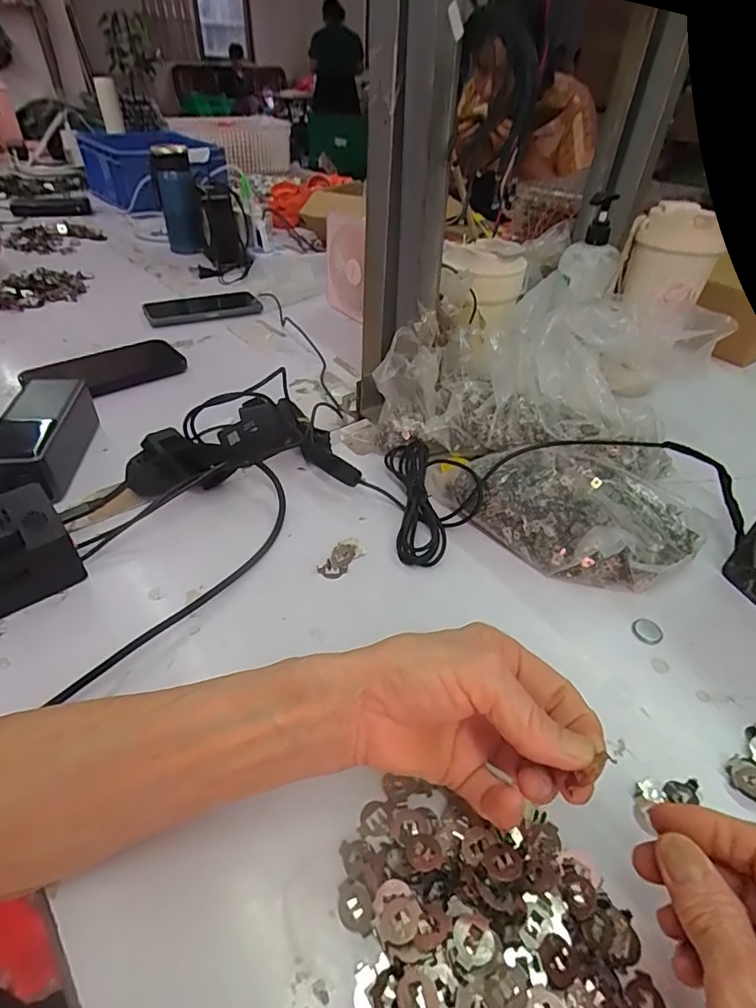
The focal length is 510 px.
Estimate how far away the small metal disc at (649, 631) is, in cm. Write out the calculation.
Edge pixels: (631, 631), (663, 631)
Actual span parallel to the image plane ≈ 2.2 cm
Apparent span = 663 − 631 = 32 px
Depth = focal length × actual span / apparent span = 510 × 2.2 / 32 = 35.1 cm
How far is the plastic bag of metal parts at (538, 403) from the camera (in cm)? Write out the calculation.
Edge pixels: (551, 273), (648, 583)
Actual span parallel to the image plane ≈ 27.9 cm
Apparent span = √((648 − 551)² + (583 − 273)²) = 325 px
Depth = focal length × actual span / apparent span = 510 × 27.9 / 325 = 43.8 cm
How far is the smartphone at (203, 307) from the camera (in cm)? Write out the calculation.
Edge pixels: (145, 316), (260, 301)
Actual span parallel to the image plane ≈ 17.1 cm
Apparent span = √((260 − 145)² + (316 − 301)²) = 116 px
Depth = focal length × actual span / apparent span = 510 × 17.1 / 116 = 75.2 cm
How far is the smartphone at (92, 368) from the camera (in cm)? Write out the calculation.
Edge pixels: (21, 386), (175, 348)
Actual span parallel to the image plane ≈ 18.4 cm
Apparent span = √((175 − 21)² + (386 − 348)²) = 159 px
Depth = focal length × actual span / apparent span = 510 × 18.4 / 159 = 59.0 cm
